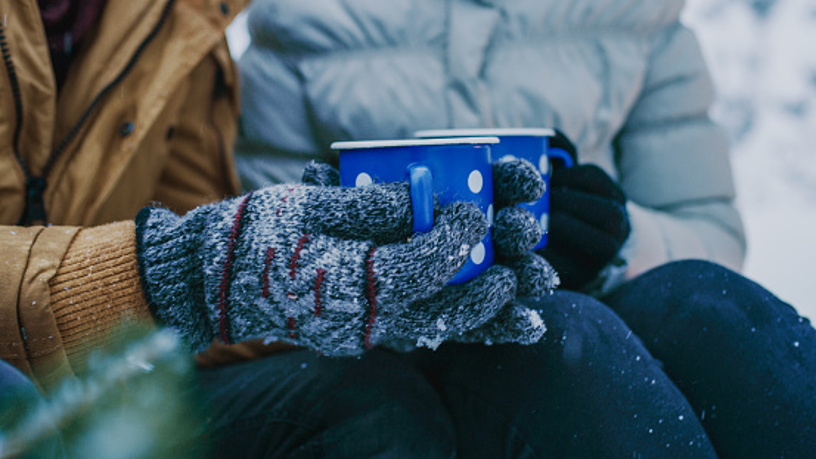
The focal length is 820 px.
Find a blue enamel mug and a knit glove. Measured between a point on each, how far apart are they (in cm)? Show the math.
Blue enamel mug: pixel (428, 179), depth ≈ 42.8 cm
Knit glove: pixel (319, 270), depth ≈ 42.5 cm
Gap in the image plane ≈ 7.4 cm
Depth gap = 42.8 - 42.5 = 0.3 cm
Straight-line distance = √(gap in the image plane² + depth gap²) = √(7.4² + 0.3²) = 7.4 cm
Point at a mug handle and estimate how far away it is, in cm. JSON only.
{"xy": [421, 197], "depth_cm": 42.9}
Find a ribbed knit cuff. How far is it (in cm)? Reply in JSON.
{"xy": [98, 290], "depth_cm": 46.0}
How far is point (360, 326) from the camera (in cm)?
43.8
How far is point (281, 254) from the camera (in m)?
0.43
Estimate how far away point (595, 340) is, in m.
0.51
